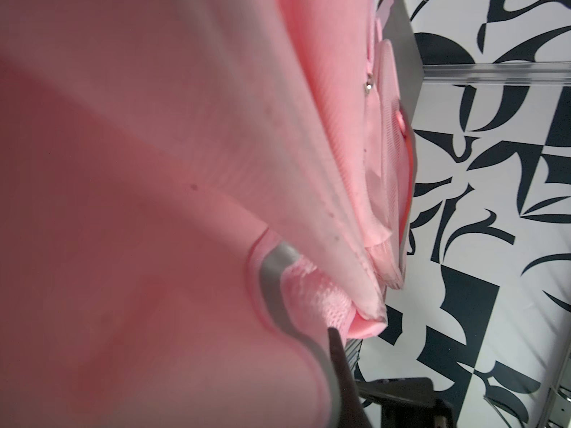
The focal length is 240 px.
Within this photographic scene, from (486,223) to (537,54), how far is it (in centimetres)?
36.7

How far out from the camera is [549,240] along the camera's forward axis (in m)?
0.47

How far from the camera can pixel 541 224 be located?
483 mm

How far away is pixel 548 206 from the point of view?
0.47 m

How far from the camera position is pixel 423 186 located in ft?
2.11

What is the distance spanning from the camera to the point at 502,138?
53.0cm

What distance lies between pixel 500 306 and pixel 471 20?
1.975 ft

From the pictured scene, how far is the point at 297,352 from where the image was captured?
7.4cm

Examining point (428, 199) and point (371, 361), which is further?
point (371, 361)

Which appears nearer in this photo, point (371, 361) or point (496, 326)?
point (496, 326)

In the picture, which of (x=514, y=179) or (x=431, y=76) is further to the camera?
(x=431, y=76)

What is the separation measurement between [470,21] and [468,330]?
66.6 cm

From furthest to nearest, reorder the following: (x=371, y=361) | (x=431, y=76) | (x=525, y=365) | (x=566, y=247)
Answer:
(x=371, y=361) > (x=431, y=76) > (x=525, y=365) > (x=566, y=247)

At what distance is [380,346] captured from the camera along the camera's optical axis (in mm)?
714

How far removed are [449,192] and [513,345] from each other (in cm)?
36.8

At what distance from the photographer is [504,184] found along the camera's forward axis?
52.7cm

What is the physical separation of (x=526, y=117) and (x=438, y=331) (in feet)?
1.81

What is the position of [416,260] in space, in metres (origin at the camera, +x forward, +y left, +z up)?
(0.650, -0.376, -0.124)

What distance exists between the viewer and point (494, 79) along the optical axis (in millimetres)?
534

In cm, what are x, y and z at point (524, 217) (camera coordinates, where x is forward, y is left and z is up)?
(50.2, -56.3, -0.9)

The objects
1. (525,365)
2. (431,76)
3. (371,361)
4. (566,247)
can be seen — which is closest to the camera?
(566,247)

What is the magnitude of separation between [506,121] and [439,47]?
0.24m

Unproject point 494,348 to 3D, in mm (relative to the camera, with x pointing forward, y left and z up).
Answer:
(536, -508, -306)
